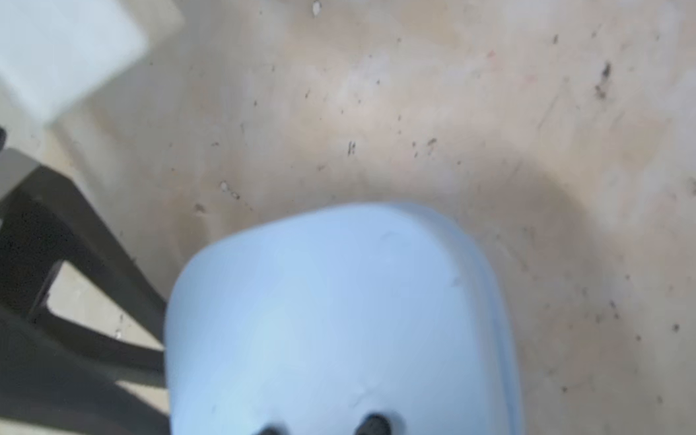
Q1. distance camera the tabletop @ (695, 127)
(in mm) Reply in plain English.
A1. Somewhere near 105 mm.

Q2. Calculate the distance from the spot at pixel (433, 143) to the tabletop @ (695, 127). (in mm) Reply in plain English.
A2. Roughly 63 mm.

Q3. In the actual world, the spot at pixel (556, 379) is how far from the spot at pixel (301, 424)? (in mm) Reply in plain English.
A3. roughly 68 mm

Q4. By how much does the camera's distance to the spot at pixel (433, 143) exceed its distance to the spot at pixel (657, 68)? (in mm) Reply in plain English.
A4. Roughly 24 mm.

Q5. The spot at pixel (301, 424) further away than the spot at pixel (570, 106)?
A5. no

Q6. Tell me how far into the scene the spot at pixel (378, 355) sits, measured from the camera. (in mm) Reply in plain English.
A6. The depth is 91 mm.

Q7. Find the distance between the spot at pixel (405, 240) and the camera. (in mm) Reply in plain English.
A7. I'd say 93 mm.

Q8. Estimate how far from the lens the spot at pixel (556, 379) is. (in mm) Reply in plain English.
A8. Close to 112 mm.

